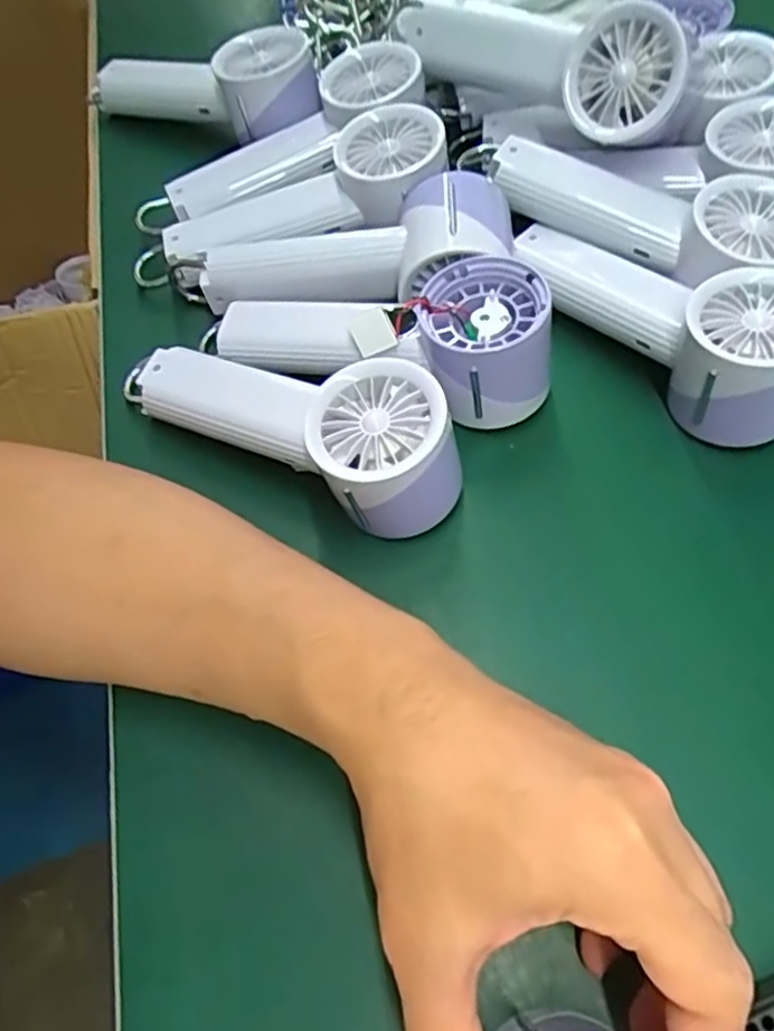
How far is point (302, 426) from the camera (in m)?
0.307
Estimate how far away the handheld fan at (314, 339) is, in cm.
36.4
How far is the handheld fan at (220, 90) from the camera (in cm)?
47.0
